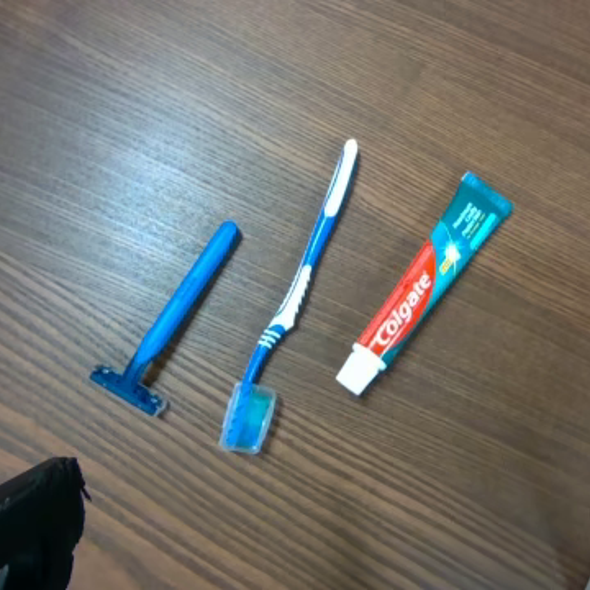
If the blue handle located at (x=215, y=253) were moved slightly rightward in the frame, would it get farther from the toothpaste tube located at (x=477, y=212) in the image?
no

If the blue handle were nudged slightly to the left from the camera's view, would the blue handle and the toothpaste tube end up further apart or closer together?
further apart

